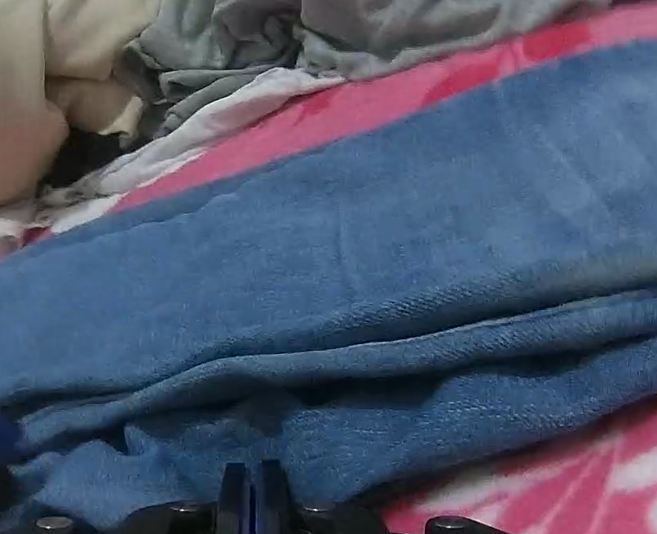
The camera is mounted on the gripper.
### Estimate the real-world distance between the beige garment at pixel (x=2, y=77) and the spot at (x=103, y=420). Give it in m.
about 0.373 meters

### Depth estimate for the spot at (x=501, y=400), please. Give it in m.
about 0.131 meters

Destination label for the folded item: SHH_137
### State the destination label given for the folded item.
SHH_137

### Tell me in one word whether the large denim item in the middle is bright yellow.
No

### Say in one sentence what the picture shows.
A close view of blue denim fabric on a pink patterned cloth, with other crumpled fabrics behind it and a dark gripper at the bottom edge.

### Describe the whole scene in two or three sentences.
A length of folded blue denim lies across a pink, red and white patterned cloth surface. Behind it at the upper left are crumpled grey, white and cream fabrics. The dark tips of a gripper are visible at the bottom edge.

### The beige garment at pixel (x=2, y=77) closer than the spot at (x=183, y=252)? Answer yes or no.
no

